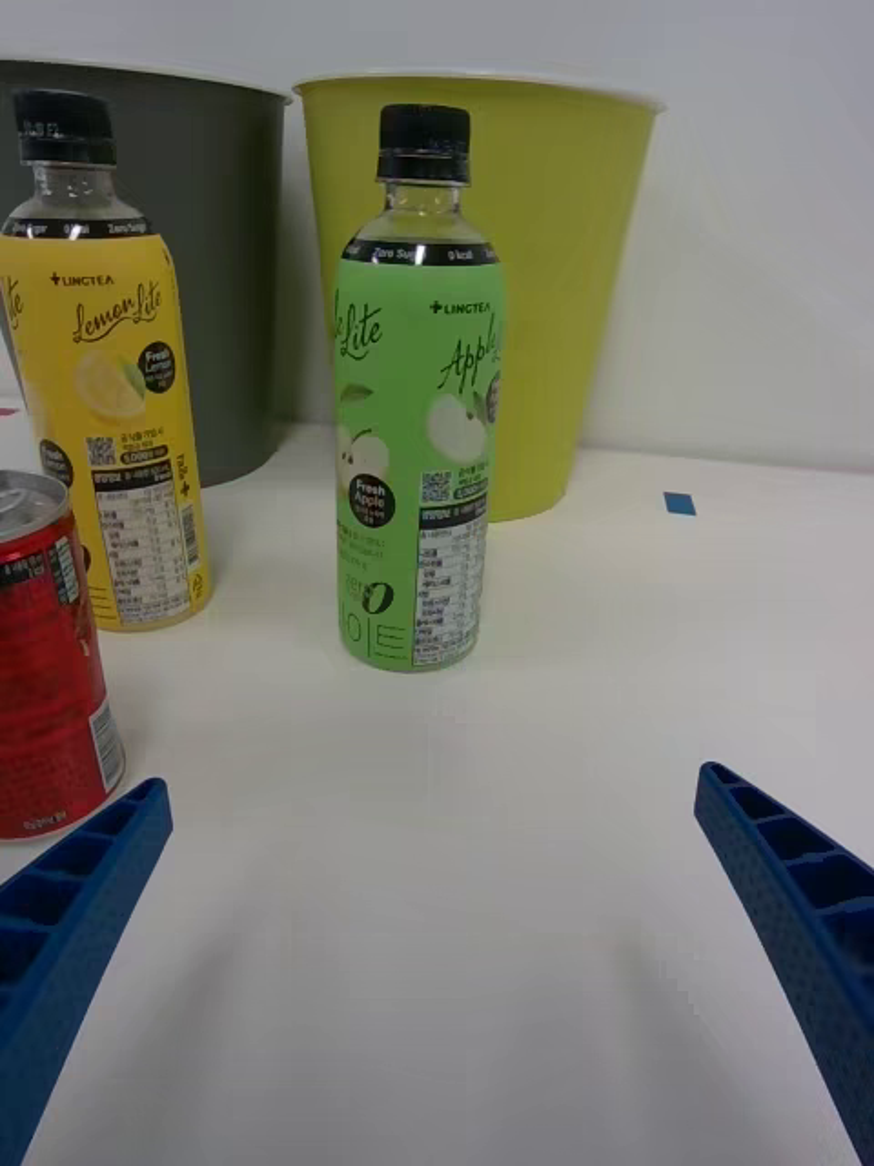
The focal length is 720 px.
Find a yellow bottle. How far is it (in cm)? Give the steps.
Pixel: (95, 325)
Endpoints: (52, 91), (151, 627)
Span in pixels = √((151 - 52)² + (627 - 91)²) = 545 px
True span ≈ 20.4 cm
Depth = focal length · true span / span in pixels = 720 · 20.4 / 545 = 27.0 cm
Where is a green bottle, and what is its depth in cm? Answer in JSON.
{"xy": [417, 310], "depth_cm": 23.2}
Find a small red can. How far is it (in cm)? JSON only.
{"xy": [59, 738], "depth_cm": 21.2}
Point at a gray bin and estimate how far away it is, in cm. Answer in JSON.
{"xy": [210, 172], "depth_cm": 38.4}
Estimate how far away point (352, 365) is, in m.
0.248
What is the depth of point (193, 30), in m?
0.465
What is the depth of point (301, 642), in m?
0.326
